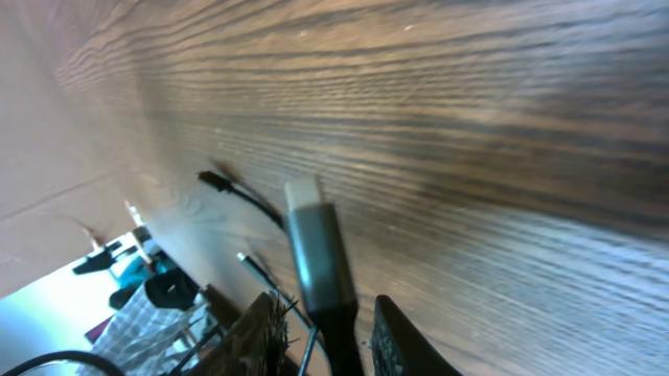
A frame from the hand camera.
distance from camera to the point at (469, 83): 81 mm
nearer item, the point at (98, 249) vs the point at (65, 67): the point at (65, 67)
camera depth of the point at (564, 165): 75 mm
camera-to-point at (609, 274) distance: 80 mm
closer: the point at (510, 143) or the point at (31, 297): the point at (510, 143)
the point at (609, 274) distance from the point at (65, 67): 681 mm
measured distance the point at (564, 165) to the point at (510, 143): 12 mm
